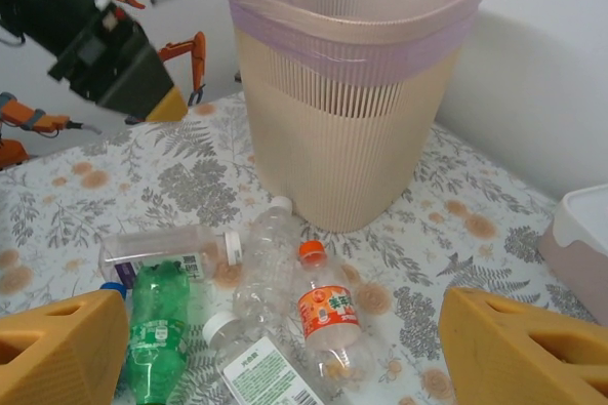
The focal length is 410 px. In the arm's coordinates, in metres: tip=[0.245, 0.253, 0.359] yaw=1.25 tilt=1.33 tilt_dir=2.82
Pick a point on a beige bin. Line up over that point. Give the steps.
Beige bin: at (352, 121)
Where the gripper would land: below the image
Gap right in the image ≈ 0.071 m
Gap up in the image ≈ 0.288 m
Image right, in the arm's axes = (cos(yaw), sin(yaw)) = (cos(1.25), sin(1.25)) = (0.315, 0.949)
Image up, in the arm's axes = (-sin(yaw), cos(yaw)) = (-0.949, 0.315)
Move = gap right * image right + gap up * image up = 0.071 * (0.315, 0.949) + 0.288 * (-0.949, 0.315) = (-0.251, 0.158) m
New position = tip + move = (0.245, 0.253) + (-0.251, 0.158) = (-0.006, 0.411) m
Length of the move = sqrt((-0.251)^2 + 0.158^2) = 0.297 m
Already lined up (within 0.02 m)? 0.297 >= 0.02, so no
